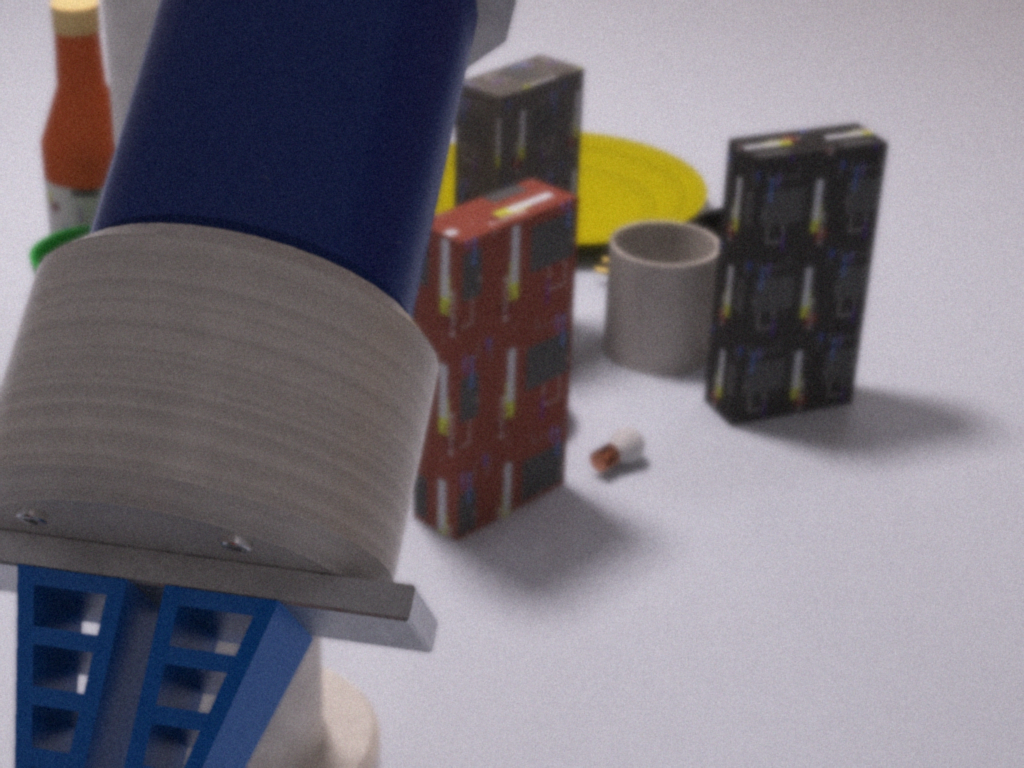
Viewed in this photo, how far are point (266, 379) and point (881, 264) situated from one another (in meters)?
1.154

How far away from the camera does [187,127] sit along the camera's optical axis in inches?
11.59

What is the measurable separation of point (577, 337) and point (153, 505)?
0.992 meters

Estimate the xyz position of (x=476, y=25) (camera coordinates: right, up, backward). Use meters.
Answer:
(-0.007, 0.069, -0.338)

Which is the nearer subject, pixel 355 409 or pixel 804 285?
pixel 355 409

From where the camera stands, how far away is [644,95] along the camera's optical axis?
66.99 inches

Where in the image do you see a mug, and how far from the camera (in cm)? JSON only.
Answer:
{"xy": [660, 297], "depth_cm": 117.6}

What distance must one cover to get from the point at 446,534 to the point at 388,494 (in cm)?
74.0

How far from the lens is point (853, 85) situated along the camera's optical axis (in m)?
1.746

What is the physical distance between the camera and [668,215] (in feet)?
4.633

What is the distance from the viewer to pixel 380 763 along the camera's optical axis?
831 mm

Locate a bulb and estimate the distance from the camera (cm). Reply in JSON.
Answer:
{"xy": [619, 449], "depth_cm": 108.4}

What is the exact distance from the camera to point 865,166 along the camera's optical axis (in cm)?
108.9

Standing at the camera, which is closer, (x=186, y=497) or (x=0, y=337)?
(x=186, y=497)

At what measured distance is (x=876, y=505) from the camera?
106.7 cm

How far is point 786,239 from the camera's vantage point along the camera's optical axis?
109.2cm

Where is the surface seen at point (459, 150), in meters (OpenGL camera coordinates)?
(-0.034, 0.152, -1.151)

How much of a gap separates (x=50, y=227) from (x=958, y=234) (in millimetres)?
713

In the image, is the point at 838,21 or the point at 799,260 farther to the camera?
the point at 838,21
